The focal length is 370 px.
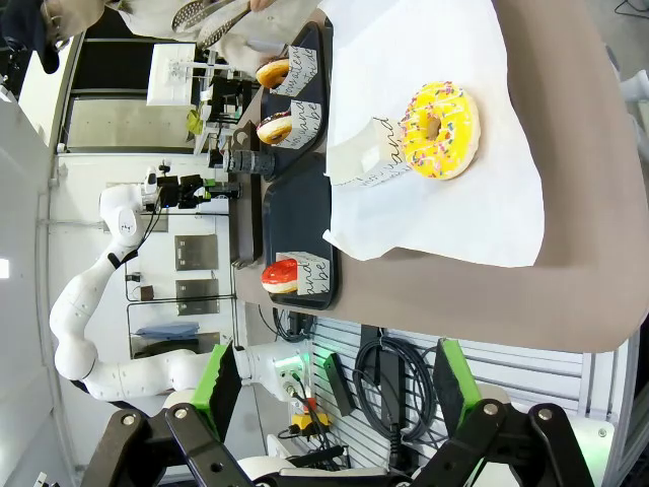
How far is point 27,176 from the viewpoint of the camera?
2.571 metres

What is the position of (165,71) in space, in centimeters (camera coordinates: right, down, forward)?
(-142.1, -159.7, 279.4)

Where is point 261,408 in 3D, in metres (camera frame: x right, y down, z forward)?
(-0.674, 1.656, 3.587)

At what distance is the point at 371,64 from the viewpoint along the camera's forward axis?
1.384ft

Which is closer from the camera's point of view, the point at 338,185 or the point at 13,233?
the point at 338,185

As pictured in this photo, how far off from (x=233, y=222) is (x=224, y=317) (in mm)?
3105

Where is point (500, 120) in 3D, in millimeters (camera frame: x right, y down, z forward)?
(143, -107, 264)

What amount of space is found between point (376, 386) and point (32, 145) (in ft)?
12.019

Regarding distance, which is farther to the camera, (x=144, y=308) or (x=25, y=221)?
(x=144, y=308)

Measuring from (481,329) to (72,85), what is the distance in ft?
14.699

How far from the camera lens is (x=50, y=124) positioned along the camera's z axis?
2782 millimetres

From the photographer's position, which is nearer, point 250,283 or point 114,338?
point 250,283

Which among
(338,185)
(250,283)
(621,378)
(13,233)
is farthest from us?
(13,233)

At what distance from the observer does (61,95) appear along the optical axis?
9.591 feet

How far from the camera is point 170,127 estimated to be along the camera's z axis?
3.674 metres

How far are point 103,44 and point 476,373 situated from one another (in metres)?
4.615

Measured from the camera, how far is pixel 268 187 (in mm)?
850

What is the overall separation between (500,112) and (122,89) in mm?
4256

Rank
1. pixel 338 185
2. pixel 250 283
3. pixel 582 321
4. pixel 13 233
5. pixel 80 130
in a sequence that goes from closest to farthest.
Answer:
pixel 582 321 → pixel 338 185 → pixel 250 283 → pixel 13 233 → pixel 80 130

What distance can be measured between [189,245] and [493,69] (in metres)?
3.902

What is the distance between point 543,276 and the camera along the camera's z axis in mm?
264

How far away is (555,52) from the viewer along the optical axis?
9.12 inches

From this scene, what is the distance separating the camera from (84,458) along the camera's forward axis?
3051 mm
